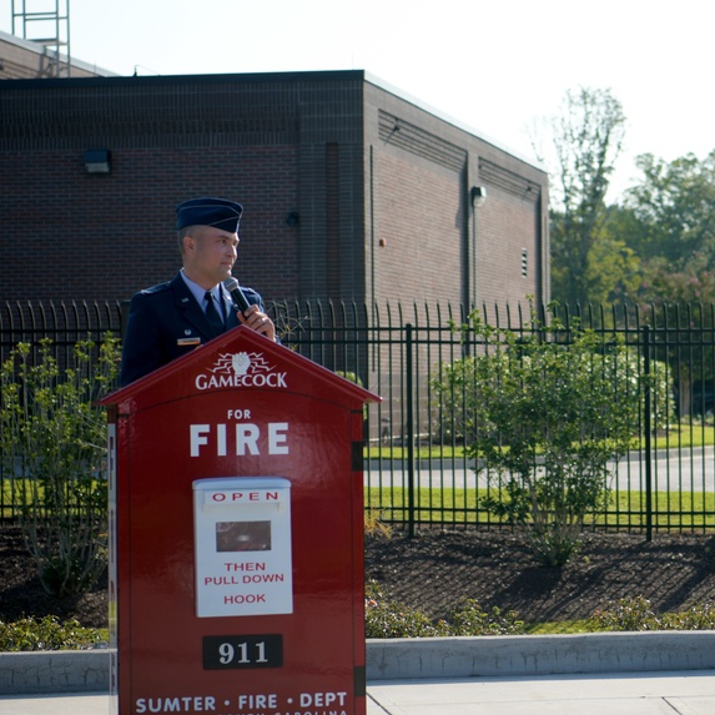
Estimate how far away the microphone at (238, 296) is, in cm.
636.3
